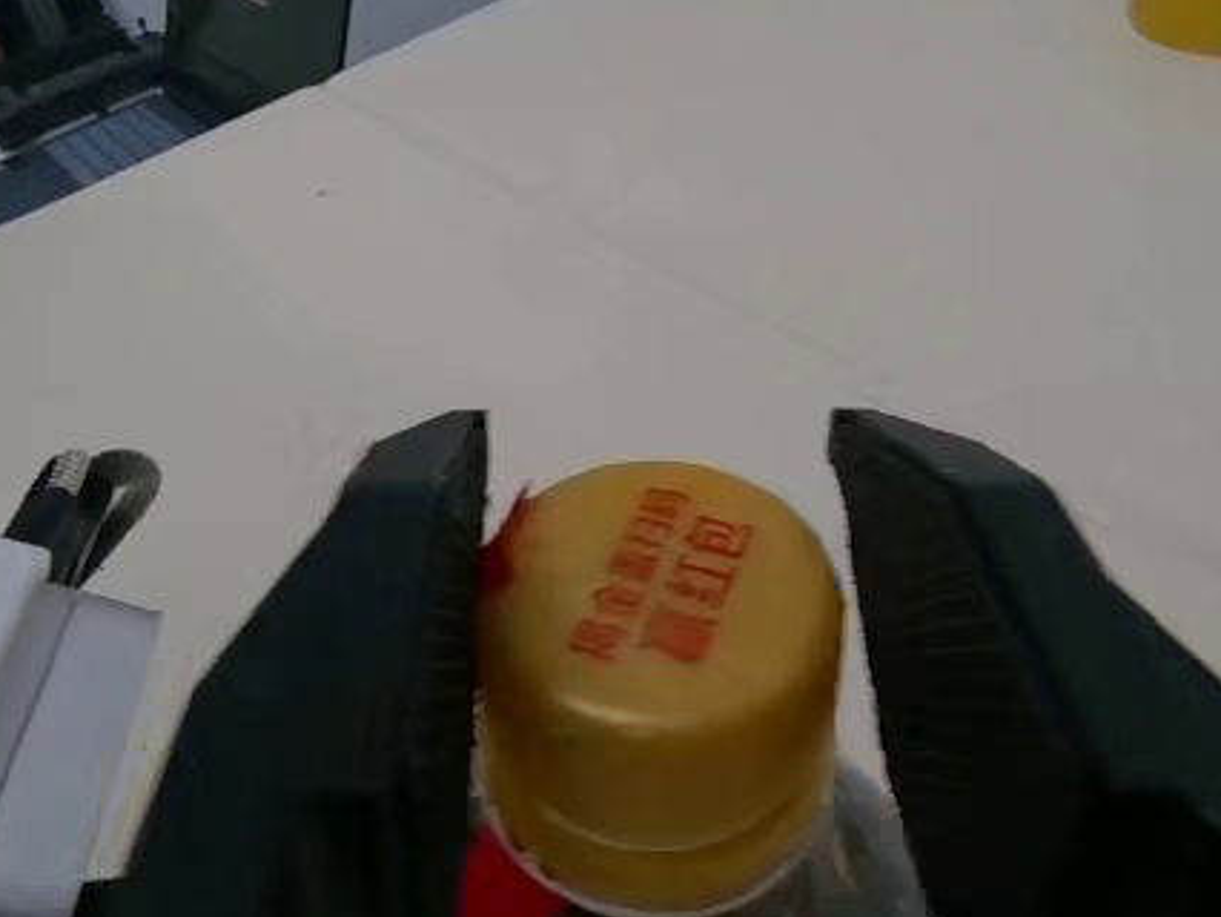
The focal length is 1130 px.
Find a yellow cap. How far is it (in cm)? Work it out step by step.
Location: (663, 626)
Opposite edges: (662, 465), (662, 912)
Span in the image = 912 - 465 = 447 px
True span ≈ 3.4 cm
Distance = focal length · true span / span in the image = 1130 · 3.4 / 447 = 8.6 cm
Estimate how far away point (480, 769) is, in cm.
9.6
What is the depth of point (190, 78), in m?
0.97
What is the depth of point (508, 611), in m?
0.09
